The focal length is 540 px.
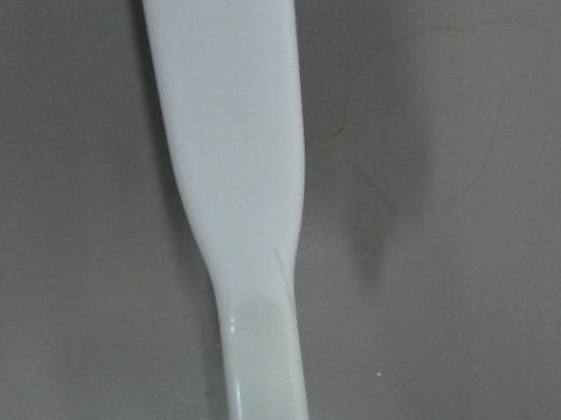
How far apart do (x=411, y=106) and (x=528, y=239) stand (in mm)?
77

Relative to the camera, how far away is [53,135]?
0.196 metres

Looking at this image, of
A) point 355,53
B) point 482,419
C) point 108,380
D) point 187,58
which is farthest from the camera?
point 482,419

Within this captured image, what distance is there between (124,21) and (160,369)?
0.136 m

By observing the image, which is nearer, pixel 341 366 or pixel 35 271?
pixel 35 271

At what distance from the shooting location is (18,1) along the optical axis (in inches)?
7.24

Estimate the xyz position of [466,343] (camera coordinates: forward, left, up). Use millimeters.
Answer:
(236, -82, -59)

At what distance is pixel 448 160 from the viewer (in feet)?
0.703

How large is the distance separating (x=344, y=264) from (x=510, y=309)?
0.078 meters

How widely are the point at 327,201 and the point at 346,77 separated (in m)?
0.047

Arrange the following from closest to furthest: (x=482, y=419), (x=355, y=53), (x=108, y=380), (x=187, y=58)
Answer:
(x=187, y=58) < (x=355, y=53) < (x=108, y=380) < (x=482, y=419)

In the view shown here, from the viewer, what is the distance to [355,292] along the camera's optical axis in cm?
22.4

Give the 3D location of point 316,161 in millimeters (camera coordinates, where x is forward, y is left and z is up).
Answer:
(208, -14, 19)

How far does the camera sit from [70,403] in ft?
0.729

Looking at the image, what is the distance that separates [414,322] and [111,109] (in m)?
0.149

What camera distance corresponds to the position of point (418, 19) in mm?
200

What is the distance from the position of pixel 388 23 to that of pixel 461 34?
28mm

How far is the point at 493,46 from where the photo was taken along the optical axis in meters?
0.205

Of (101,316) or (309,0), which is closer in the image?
(309,0)

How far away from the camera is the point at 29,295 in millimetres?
209

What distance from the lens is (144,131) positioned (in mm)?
199

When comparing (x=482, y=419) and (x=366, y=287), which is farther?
(x=482, y=419)

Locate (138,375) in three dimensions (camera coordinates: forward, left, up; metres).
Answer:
(0.222, 0.059, -0.069)
